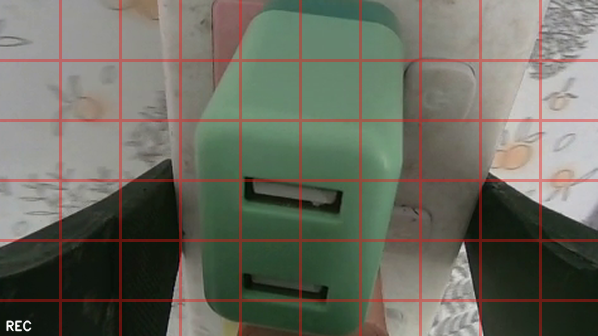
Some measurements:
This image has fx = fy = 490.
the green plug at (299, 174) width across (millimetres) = 25
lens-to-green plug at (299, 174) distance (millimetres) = 59
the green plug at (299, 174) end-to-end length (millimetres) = 50
